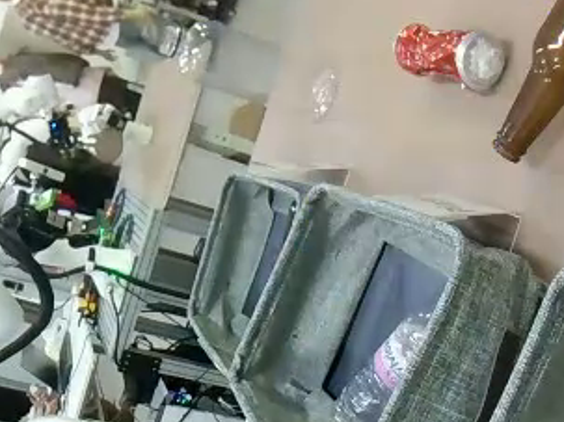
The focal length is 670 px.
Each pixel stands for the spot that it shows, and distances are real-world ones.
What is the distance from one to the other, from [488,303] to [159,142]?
223.6 cm

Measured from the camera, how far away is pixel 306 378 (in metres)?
0.684

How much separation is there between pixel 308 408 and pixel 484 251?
0.307 meters

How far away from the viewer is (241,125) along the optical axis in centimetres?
252.2

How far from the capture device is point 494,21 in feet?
1.985

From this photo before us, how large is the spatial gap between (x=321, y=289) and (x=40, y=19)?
4524 millimetres

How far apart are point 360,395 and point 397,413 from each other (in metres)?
0.198

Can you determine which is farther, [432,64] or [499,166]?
[432,64]

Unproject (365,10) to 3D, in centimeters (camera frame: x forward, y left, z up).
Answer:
(86.8, -11.6, 26.6)

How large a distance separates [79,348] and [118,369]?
19.1cm

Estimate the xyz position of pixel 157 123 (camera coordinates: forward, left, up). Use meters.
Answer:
(2.620, 0.483, 0.350)

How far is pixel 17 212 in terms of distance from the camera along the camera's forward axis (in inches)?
37.99

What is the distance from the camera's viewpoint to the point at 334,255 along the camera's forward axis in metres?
0.684

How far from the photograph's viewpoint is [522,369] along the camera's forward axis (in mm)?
347

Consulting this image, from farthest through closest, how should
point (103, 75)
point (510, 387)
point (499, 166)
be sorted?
point (103, 75)
point (499, 166)
point (510, 387)

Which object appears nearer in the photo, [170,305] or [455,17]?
[455,17]

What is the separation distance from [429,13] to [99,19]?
438.3 cm

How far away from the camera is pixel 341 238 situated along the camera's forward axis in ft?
2.240

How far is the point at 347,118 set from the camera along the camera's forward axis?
0.839 metres

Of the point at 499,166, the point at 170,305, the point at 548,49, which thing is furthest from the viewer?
the point at 170,305

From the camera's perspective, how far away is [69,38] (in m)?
4.638

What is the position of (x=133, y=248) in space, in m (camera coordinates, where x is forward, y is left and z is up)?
(2.381, 0.533, -0.131)

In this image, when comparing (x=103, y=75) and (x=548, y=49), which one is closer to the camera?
(x=548, y=49)
